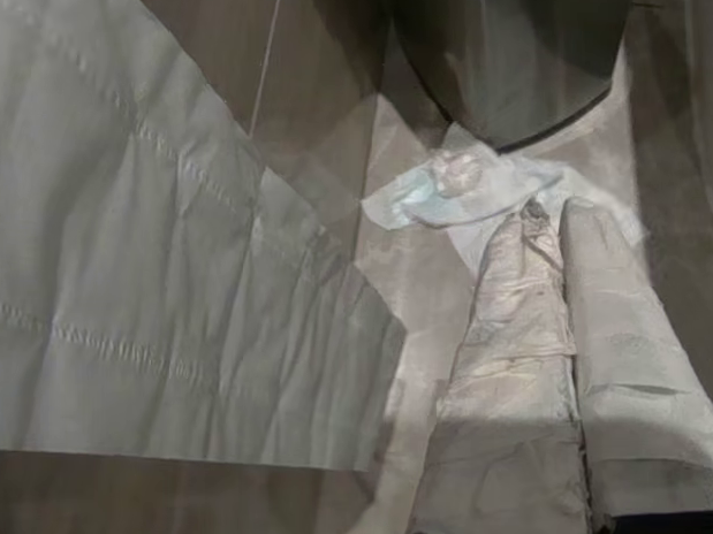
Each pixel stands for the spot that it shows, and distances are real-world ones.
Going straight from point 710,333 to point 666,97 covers 252 millimeters.
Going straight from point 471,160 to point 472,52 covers 154 millimeters.
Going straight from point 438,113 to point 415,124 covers 26 millimeters.
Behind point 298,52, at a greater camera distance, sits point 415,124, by 206 millimeters.
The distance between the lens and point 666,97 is 725 millimeters.
